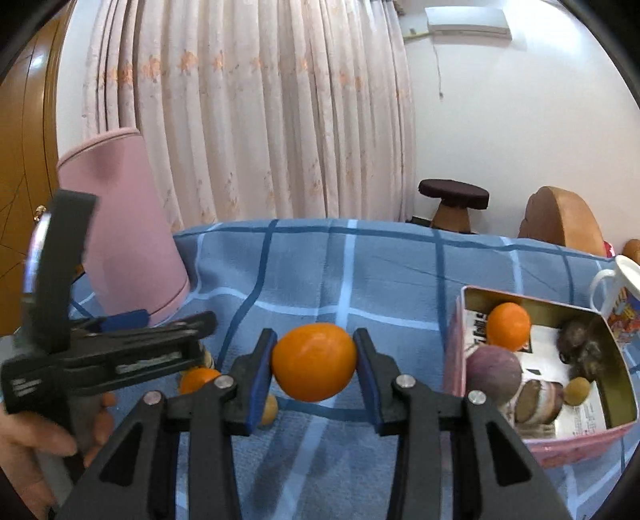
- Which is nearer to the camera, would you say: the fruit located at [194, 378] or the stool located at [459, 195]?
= fruit
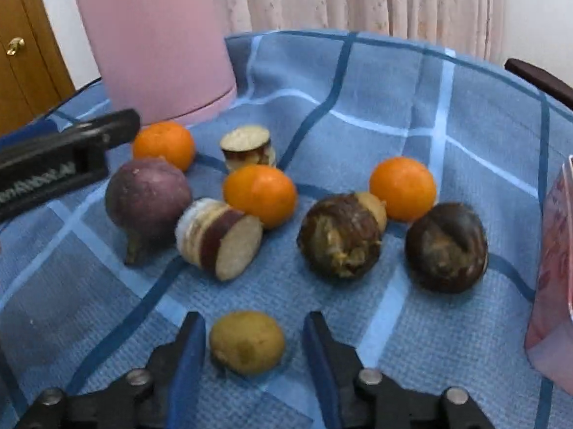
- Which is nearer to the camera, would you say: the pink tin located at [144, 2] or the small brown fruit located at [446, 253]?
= small brown fruit
